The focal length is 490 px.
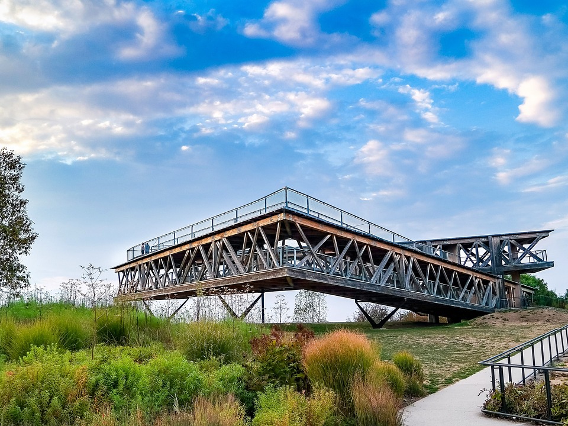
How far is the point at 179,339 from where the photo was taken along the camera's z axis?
1088 cm

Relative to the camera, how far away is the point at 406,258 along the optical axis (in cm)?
3181

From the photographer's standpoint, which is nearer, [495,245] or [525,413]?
[525,413]

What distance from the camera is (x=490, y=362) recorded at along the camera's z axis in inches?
378

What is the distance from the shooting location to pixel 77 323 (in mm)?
10764

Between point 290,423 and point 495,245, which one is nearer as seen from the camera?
point 290,423

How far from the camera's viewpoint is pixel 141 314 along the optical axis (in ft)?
40.7

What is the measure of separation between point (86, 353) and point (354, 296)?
22306 millimetres

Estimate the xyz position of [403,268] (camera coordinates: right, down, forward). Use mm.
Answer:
(7556, 3532, 30885)

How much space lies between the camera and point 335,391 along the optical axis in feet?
26.9

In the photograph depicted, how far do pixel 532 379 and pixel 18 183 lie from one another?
24883mm

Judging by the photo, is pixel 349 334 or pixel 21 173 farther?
pixel 21 173

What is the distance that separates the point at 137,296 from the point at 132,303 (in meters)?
0.60

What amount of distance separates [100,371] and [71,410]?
1079 millimetres

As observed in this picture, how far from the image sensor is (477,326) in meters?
28.7

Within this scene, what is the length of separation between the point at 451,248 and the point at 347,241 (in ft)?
65.8

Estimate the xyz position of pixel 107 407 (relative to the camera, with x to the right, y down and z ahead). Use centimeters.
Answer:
(-240, 267, 686)

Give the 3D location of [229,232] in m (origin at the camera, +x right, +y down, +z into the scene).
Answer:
(-2.99, 1.11, 27.62)

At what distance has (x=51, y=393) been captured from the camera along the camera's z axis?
691cm

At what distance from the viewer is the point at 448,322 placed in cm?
3939

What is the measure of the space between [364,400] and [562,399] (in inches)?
136

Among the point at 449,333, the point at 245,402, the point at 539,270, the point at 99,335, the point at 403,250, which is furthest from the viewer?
the point at 539,270

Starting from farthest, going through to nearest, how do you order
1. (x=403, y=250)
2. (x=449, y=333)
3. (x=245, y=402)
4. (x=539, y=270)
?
(x=539, y=270) → (x=403, y=250) → (x=449, y=333) → (x=245, y=402)
